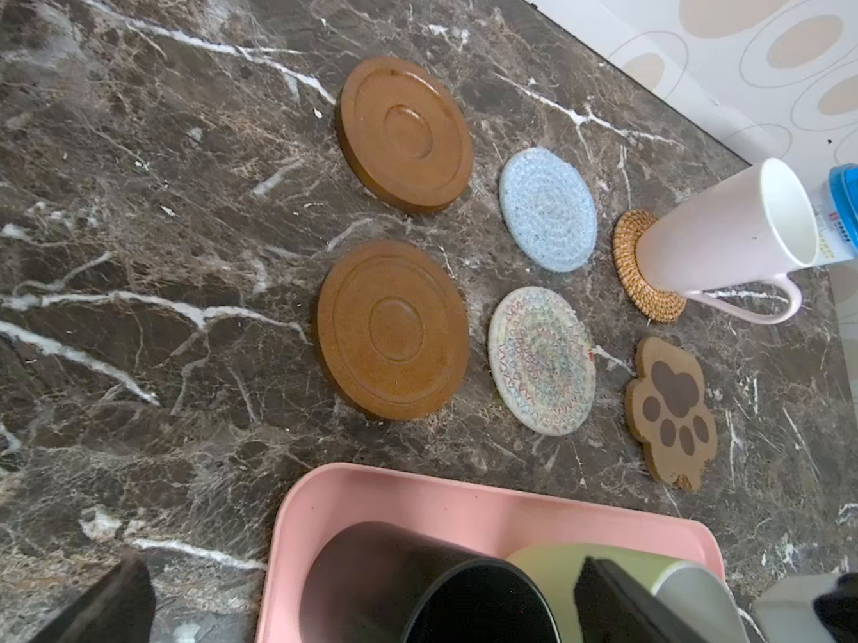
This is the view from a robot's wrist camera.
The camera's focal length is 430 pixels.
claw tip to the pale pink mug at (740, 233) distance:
380 mm.
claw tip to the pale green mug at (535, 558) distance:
206 mm.
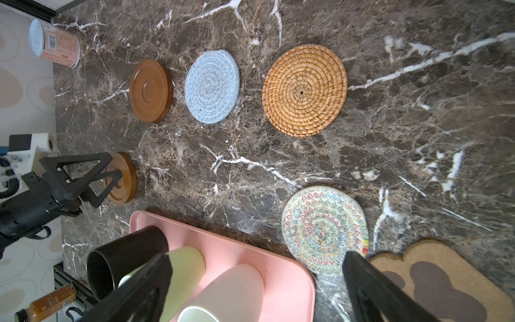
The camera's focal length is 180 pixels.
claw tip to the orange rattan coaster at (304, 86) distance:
202 mm.
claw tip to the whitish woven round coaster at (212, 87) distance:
257 mm.
